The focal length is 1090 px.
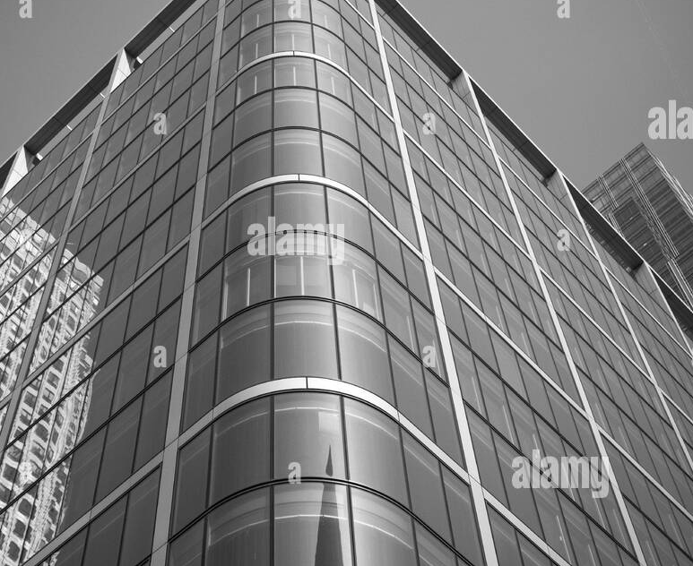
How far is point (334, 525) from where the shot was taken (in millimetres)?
20137

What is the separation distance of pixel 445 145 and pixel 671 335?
881 inches

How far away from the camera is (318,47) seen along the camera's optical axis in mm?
37464

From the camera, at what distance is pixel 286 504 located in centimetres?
2050

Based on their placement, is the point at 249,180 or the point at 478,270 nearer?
the point at 249,180

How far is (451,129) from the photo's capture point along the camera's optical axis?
47.4 meters

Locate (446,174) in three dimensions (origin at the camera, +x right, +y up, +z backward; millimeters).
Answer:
(3750, 4082, -41063)

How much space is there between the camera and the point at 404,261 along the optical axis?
30.2 metres

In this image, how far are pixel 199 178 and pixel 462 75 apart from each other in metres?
26.4

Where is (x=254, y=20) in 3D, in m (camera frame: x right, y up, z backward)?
(-3.47, 9.89, -40.85)

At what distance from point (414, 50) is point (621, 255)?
19699 millimetres

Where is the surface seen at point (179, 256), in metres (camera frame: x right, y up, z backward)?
(-4.74, 0.75, -30.81)

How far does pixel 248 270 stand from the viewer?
87.5 feet

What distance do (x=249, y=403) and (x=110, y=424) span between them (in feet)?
21.5

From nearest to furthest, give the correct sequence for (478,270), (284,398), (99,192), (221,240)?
(284,398) < (221,240) < (478,270) < (99,192)

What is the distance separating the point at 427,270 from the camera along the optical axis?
31407 mm

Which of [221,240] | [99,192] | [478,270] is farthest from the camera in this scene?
[99,192]

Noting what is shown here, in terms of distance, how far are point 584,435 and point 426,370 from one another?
10068mm

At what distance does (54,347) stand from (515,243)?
19039 mm

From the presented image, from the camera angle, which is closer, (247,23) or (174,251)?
(174,251)

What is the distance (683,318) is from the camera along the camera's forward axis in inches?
2661

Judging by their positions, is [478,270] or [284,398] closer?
[284,398]

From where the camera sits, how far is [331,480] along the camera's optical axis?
21.0 metres
